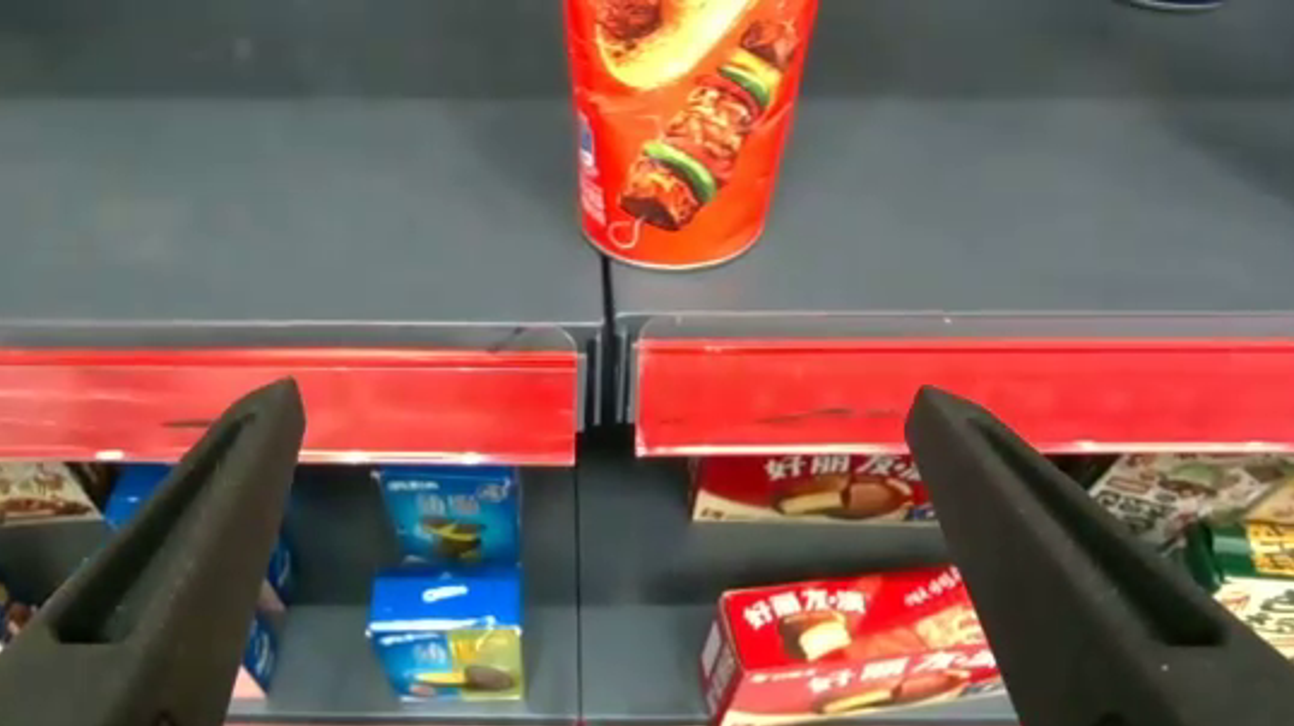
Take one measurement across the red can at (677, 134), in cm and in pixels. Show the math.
Real size ~ 7.0 cm
Edges: (580, 134), (785, 134)
Apparent size = 785 - 580 = 205 px
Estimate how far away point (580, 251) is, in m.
0.29
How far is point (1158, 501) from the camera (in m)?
0.63
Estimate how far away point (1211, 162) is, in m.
0.32
